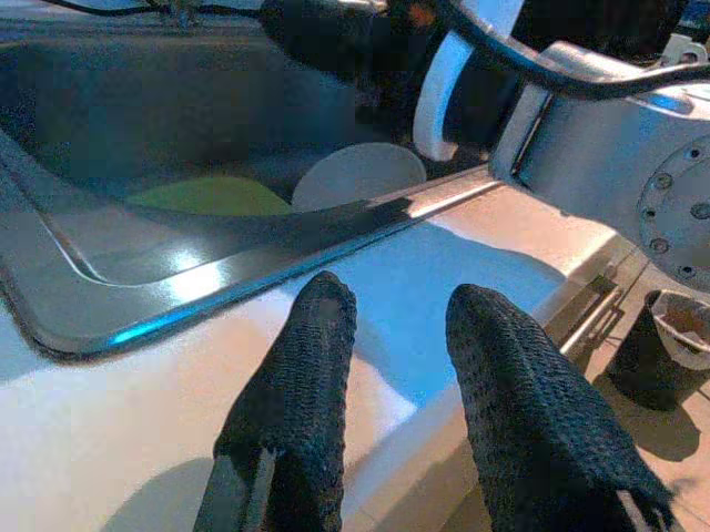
Going by depth from the camera, is pixel column 85, row 265 the nearer one relative to pixel column 119, row 513? Write 1 for yes and 0 for no. Answer: 0
How far away from the viewer does pixel column 523, row 353 sit? Report lengths in millimeters. Answer: about 70 millimetres
depth from camera for pixel column 472, row 382
Report lengths in millimeters. Answer: about 82 millimetres
What's the camera's distance to pixel column 233, row 417? Report lengths in millimeters. Answer: about 64 millimetres
